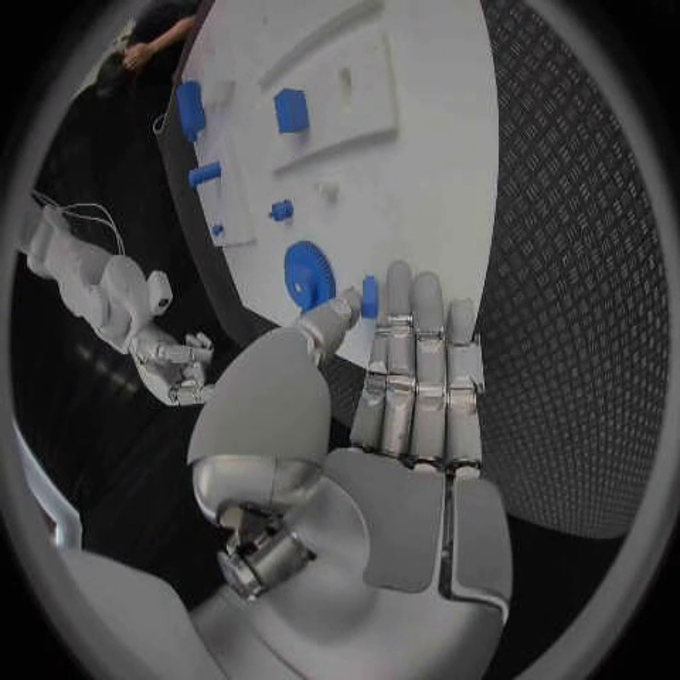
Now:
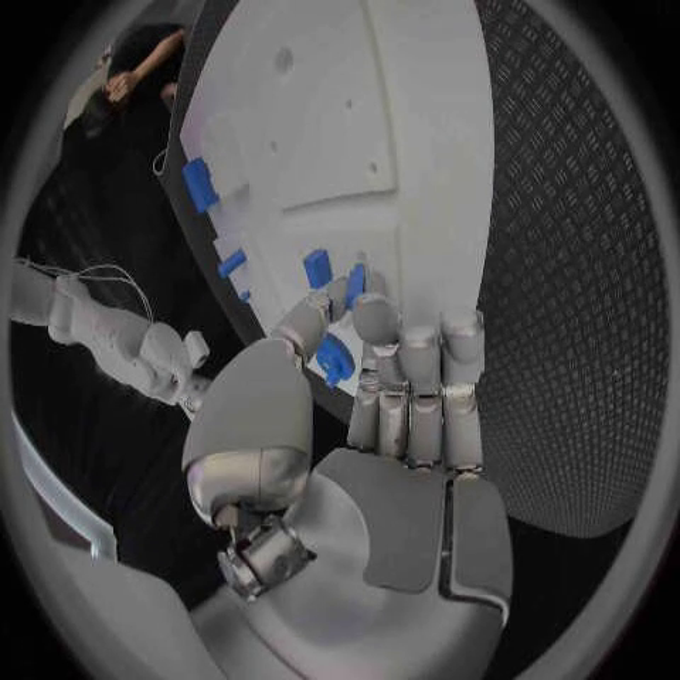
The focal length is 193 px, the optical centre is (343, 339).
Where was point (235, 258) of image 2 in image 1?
[209, 169]
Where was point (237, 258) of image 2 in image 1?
[211, 169]
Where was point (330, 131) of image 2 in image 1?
out of view
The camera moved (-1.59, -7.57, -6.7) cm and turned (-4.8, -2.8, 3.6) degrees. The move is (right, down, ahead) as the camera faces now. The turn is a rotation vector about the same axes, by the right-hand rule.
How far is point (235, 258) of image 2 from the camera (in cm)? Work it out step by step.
Match in image 1: (209, 169)
Lens distortion: too large to triangulate
Depth: about 21.5 cm
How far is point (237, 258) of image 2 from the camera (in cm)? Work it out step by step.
Match in image 1: (211, 169)
Lens distortion: too large to triangulate
Depth: about 21.6 cm
